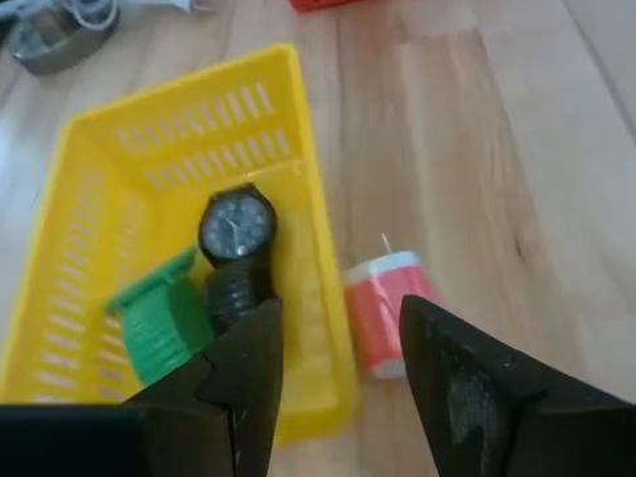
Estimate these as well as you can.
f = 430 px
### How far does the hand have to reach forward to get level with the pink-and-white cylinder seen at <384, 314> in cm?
2.5 centimeters

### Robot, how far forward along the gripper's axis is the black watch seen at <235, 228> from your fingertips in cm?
8.1 centimeters

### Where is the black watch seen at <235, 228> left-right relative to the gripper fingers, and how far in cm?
left: 4.2 centimeters

